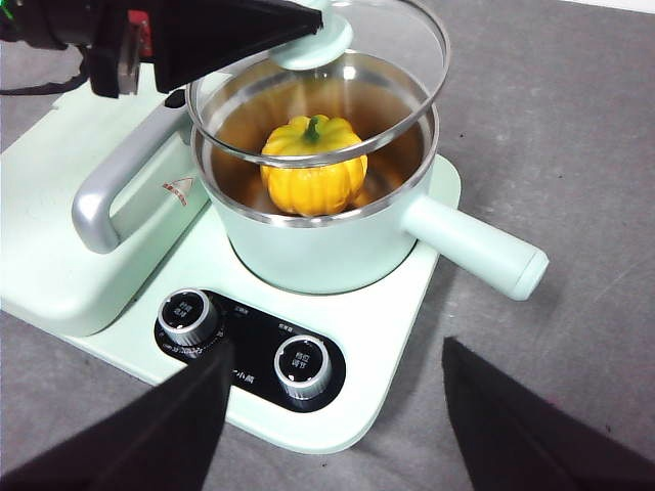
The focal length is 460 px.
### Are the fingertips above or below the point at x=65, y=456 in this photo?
Above.

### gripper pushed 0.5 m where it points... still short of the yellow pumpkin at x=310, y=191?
No.

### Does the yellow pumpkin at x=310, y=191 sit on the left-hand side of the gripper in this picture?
Yes.

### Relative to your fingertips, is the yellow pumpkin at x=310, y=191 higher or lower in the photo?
Higher.

